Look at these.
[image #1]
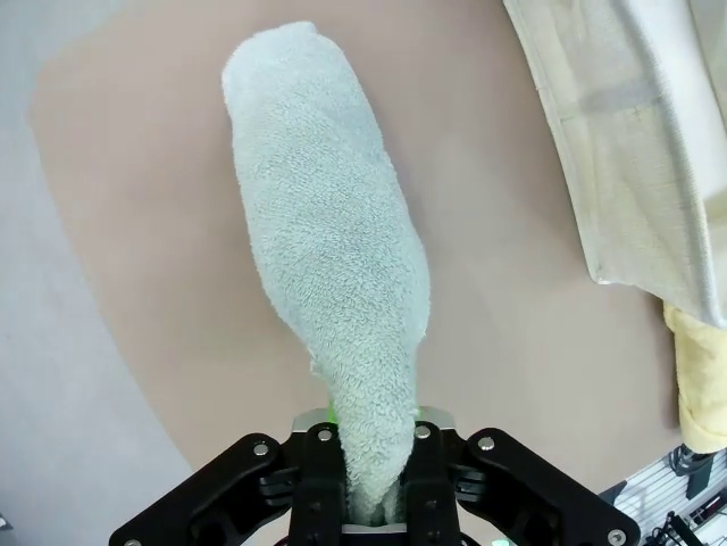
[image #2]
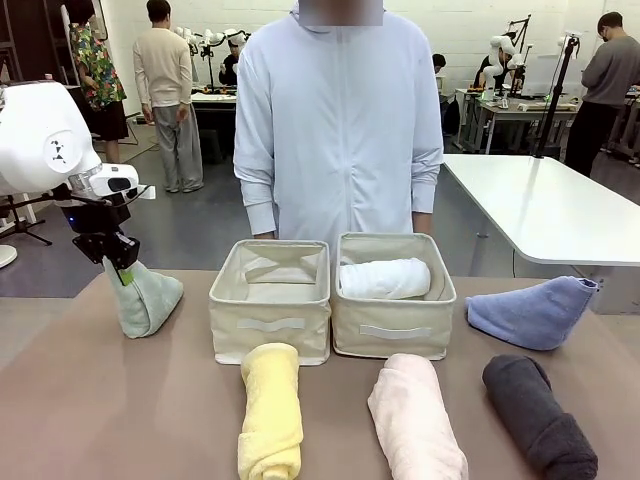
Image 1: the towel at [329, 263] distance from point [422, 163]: 160 millimetres
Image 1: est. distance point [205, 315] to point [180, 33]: 210 millimetres
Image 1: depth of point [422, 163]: 270 millimetres
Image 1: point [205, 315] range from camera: 293 millimetres
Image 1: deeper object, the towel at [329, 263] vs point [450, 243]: point [450, 243]
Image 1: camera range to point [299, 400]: 315 millimetres
